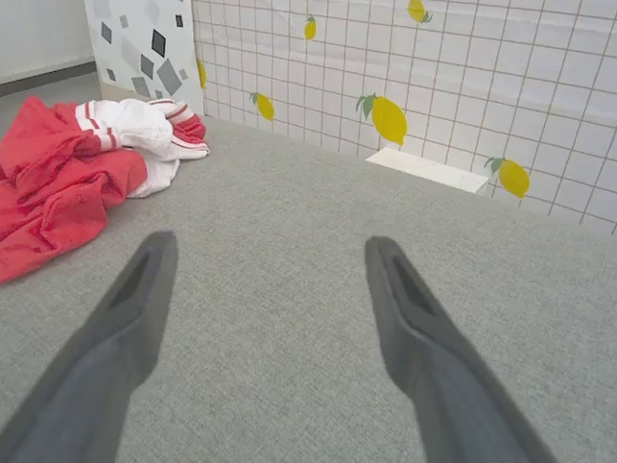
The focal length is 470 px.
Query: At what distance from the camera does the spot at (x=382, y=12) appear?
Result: 890 millimeters
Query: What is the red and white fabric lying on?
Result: The red and white fabric is lying on a grey textured surface.
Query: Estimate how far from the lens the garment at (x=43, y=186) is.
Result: 335 millimeters
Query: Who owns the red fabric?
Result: Can't tell from the photo.
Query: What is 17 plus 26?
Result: It's 43.
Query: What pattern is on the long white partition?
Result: It has a dark grid of lines with yellow lemons printed over it.
